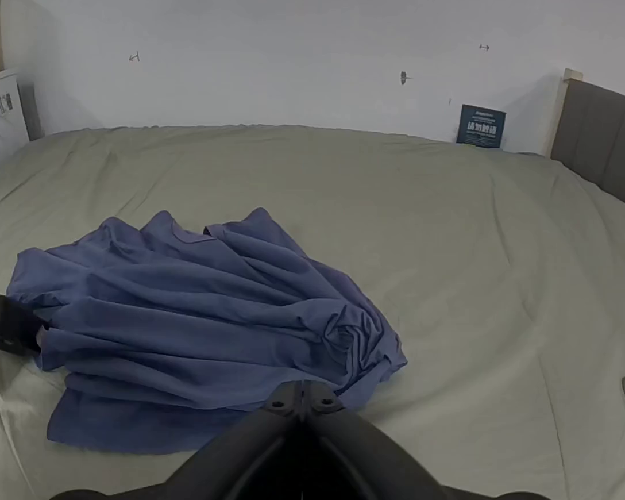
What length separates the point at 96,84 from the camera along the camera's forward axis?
102.9cm

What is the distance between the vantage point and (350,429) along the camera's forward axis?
0.262ft

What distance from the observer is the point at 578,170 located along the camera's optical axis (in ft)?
2.51

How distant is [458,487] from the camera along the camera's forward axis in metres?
0.20

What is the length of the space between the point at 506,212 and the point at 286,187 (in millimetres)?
421

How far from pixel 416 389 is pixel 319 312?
0.12 m

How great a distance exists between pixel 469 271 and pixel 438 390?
19.7 centimetres

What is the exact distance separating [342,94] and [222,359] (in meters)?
0.99

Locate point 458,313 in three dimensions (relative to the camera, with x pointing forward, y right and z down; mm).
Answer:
(350, 169, 73)

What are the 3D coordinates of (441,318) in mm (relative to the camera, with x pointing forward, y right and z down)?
(344, 145, 77)

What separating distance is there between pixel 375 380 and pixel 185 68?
3.854 ft

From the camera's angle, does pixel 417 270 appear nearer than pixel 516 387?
No

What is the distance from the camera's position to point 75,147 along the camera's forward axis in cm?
83.1

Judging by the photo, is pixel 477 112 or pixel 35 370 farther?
pixel 477 112

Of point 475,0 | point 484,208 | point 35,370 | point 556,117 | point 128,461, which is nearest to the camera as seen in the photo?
point 128,461

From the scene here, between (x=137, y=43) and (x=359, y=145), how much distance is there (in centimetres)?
92.5

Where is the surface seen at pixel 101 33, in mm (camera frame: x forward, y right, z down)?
(904, -817, -847)

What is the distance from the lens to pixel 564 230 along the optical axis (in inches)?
19.79

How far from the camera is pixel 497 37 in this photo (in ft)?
2.72

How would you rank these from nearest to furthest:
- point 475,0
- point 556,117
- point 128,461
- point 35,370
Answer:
point 128,461 < point 35,370 < point 475,0 < point 556,117

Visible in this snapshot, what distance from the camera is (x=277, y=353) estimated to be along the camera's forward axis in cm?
27.1

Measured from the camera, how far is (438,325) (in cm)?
33.5

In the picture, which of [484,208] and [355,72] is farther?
[355,72]
